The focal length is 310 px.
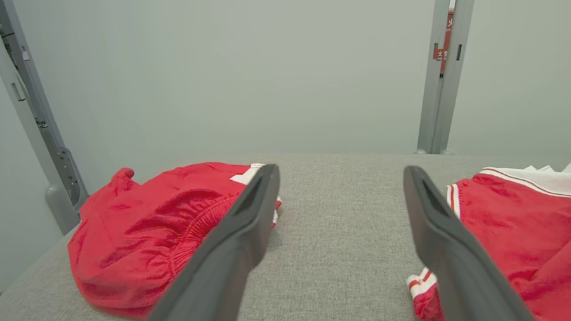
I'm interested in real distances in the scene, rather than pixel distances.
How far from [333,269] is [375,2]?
569 mm

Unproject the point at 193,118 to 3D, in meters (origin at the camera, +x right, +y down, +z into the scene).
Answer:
(-0.227, -0.104, 0.809)

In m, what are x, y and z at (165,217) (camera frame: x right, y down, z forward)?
(-0.099, 0.047, 0.271)

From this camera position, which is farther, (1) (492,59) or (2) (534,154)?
(2) (534,154)

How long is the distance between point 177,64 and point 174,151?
23.3 centimetres

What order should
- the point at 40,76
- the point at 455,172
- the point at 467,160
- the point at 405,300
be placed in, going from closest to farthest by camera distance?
the point at 405,300
the point at 455,172
the point at 467,160
the point at 40,76

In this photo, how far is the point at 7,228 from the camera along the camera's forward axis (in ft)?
1.998

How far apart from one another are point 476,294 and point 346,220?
26.2 cm

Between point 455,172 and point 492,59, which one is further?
point 492,59

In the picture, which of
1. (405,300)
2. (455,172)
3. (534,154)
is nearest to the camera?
(405,300)

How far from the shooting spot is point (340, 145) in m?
0.774

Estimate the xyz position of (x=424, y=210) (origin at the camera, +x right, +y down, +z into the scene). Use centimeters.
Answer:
(3.9, 1.4, 8.2)

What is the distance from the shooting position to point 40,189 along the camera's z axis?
0.670 meters

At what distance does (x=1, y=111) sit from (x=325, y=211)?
0.621m

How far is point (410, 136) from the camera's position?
732 mm

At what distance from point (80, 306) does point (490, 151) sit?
81.9 centimetres

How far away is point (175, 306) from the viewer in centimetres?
6.3

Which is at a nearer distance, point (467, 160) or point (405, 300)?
point (405, 300)

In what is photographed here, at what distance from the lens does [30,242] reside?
2.133 feet

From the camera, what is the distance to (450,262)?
0.069 metres

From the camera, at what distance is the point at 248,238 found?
0.080m

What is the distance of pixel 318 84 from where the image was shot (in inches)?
28.16

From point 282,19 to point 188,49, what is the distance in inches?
8.88
